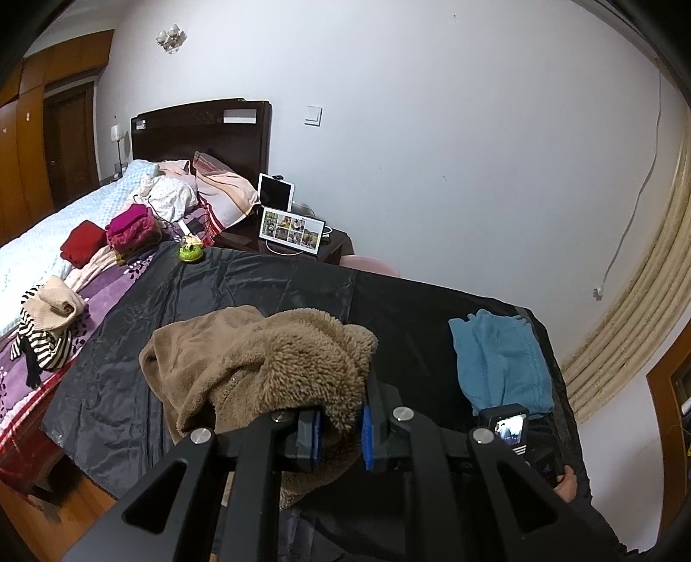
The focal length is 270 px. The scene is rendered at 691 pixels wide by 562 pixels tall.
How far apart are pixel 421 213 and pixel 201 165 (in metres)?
1.27

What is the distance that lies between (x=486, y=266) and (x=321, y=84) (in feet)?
3.67

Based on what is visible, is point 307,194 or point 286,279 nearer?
point 286,279

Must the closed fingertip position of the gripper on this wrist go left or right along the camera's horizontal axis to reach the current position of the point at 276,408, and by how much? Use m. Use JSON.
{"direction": "left", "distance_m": 0.023}

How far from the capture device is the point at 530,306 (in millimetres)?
1065

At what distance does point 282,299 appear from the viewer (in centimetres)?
61.3

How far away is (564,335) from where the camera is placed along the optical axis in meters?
1.04

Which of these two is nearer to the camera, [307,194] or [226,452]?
[226,452]

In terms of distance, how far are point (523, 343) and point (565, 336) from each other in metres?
0.93

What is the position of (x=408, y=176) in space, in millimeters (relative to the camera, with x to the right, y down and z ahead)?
(286, -502, 1022)

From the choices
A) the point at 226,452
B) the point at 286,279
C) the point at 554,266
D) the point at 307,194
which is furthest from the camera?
the point at 307,194

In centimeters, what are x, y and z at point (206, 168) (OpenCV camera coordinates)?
(-78.6, -73.9, 128.5)

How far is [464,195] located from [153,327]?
115.2 cm

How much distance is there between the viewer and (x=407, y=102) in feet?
2.77

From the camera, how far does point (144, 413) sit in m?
0.34

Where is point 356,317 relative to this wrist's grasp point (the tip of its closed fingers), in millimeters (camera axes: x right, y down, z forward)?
(35, 17, 476)

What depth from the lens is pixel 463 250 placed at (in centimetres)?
108.9

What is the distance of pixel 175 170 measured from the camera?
138.6cm

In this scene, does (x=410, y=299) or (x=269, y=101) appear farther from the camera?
(x=269, y=101)

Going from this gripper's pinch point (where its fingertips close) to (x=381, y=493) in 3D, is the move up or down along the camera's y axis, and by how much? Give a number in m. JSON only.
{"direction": "down", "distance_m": 0.268}

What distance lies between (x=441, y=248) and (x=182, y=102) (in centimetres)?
190.4

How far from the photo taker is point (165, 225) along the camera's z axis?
1.16 metres

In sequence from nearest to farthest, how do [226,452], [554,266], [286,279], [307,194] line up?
[226,452], [286,279], [554,266], [307,194]

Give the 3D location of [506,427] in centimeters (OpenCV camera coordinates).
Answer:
(23.0, 18.3, 28.3)

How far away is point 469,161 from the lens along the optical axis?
87.9 centimetres

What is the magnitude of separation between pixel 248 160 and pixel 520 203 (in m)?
1.35

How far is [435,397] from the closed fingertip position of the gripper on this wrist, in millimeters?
423
